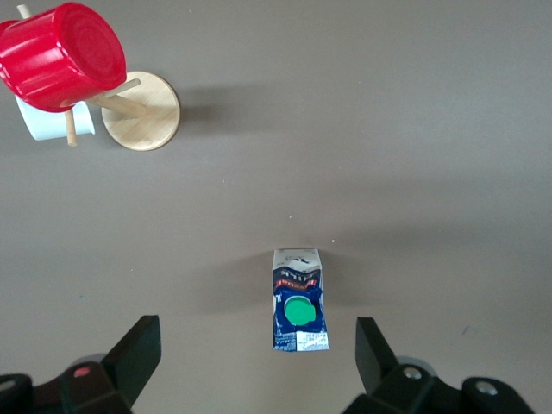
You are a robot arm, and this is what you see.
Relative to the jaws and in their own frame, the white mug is 258 millimeters to the left, 141 millimeters up and 232 millimeters forward.
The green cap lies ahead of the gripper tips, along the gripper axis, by 218 millimeters.
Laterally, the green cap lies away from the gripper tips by 34 millimeters to the right.
